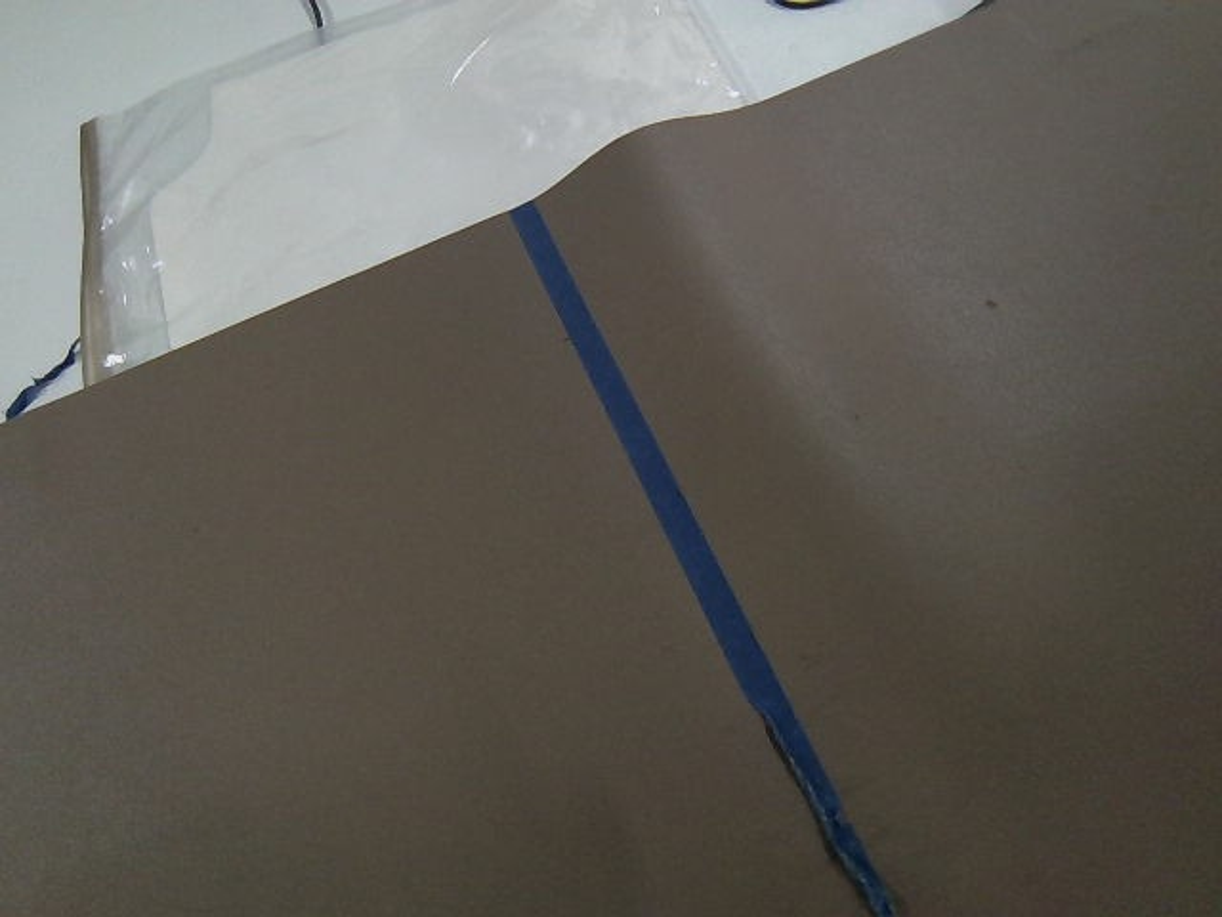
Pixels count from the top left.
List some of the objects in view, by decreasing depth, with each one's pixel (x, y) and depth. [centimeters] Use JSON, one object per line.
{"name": "clear plastic bag", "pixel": [243, 190], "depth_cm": 50.1}
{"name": "blue tape strip", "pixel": [705, 575], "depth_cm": 26.0}

